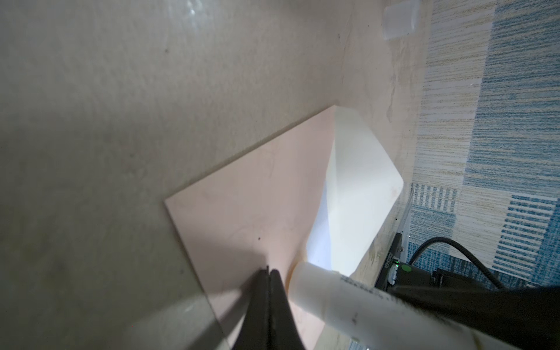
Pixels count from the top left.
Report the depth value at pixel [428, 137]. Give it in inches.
Around 20.9 in
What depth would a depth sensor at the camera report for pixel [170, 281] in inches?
Around 2.5 in
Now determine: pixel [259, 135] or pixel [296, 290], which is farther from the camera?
Pixel [296, 290]
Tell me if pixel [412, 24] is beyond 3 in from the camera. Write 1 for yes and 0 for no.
1
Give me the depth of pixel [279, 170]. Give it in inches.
Around 3.7 in
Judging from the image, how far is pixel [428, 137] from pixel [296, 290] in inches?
Around 24.0 in
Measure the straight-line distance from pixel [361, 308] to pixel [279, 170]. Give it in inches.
Around 2.8 in
